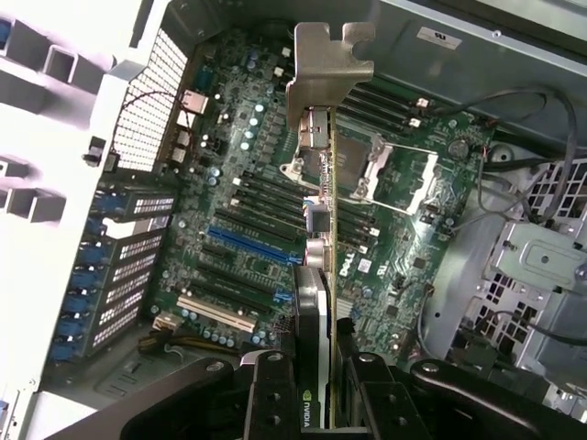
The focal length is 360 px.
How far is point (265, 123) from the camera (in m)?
0.37
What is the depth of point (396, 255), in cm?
38.1
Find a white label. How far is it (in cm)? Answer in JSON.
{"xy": [426, 34], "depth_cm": 26.0}
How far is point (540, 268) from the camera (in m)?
0.30
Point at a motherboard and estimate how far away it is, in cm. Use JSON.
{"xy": [406, 162], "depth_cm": 37.3}
